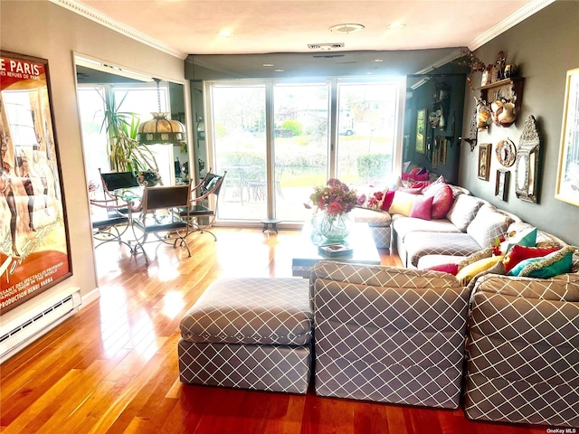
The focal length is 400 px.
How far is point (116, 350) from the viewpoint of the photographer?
2.88 m

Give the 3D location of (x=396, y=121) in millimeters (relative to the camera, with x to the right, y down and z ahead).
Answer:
(1610, -1433, 6047)

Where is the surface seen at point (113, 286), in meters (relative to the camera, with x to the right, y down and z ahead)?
(-1.79, 0.70, 4.10)

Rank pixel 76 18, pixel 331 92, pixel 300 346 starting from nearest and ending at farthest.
pixel 300 346 < pixel 76 18 < pixel 331 92

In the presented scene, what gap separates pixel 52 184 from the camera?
3.17 m

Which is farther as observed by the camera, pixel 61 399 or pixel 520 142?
pixel 520 142

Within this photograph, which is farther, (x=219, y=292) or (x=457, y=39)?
(x=457, y=39)

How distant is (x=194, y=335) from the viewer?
2363mm

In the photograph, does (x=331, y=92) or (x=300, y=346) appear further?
(x=331, y=92)

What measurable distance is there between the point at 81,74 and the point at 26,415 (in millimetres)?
5664

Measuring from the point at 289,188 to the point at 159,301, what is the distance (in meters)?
3.27

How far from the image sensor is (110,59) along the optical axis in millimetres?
4066

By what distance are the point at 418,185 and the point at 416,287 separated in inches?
154

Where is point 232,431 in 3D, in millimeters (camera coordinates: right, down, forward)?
(-296, 1125, 2109)

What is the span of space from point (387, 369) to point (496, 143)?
10.8 feet

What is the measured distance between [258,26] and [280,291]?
2960 millimetres

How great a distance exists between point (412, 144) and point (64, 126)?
14.9ft

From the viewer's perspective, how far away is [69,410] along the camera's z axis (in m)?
2.27

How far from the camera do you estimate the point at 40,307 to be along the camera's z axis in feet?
9.81

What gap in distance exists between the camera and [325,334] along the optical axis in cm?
221

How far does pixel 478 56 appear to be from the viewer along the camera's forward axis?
513cm

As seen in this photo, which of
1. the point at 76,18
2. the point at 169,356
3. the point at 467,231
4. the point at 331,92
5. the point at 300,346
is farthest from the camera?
the point at 331,92

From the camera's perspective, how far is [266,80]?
20.2 feet
